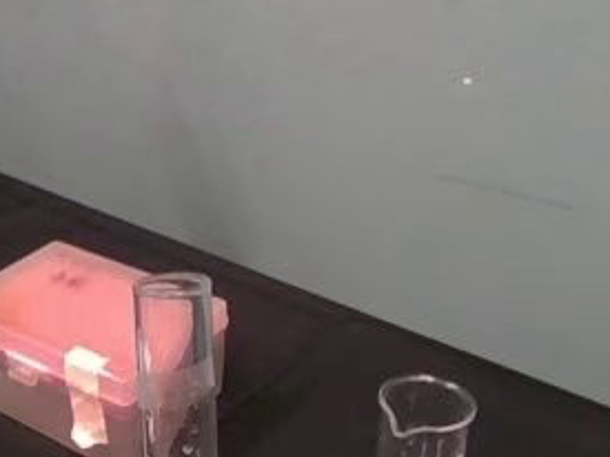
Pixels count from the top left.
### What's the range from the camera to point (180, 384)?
194 millimetres

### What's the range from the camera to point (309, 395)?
461 millimetres

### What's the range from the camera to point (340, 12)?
791 millimetres

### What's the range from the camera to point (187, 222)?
1003 millimetres

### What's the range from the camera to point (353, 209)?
866 millimetres

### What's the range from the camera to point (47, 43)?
1017 millimetres

